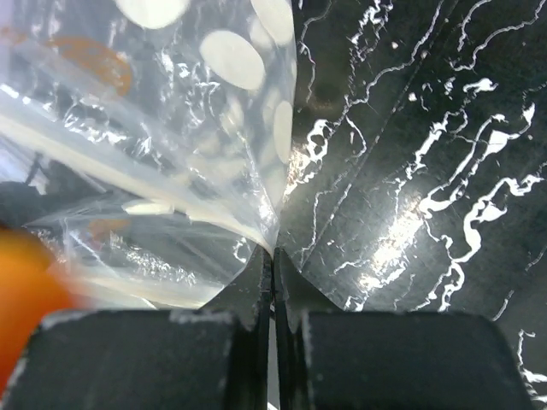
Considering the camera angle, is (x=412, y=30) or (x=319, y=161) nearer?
(x=412, y=30)

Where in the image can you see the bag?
(171,154)

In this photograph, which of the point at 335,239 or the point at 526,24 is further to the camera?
the point at 335,239

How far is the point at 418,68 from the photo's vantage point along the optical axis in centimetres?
29.4

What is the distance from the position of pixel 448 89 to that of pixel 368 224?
143 mm

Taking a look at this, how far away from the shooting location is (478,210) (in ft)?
0.977

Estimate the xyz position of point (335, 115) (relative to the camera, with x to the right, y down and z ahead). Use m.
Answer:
(0.059, -0.093, 0.335)

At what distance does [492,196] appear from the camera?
11.43 inches

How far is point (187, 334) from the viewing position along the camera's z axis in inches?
1.30

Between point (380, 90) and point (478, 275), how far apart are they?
0.640 feet

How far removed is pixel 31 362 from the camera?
0.032 m

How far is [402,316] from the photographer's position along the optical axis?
0.110 ft

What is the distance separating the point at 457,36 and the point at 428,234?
175 mm

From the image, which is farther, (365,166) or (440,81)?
(365,166)

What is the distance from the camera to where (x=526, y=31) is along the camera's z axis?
0.841 feet

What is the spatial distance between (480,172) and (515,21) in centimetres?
11.8

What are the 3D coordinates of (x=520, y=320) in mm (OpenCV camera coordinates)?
(223, 103, 302)

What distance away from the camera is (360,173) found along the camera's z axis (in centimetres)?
33.7
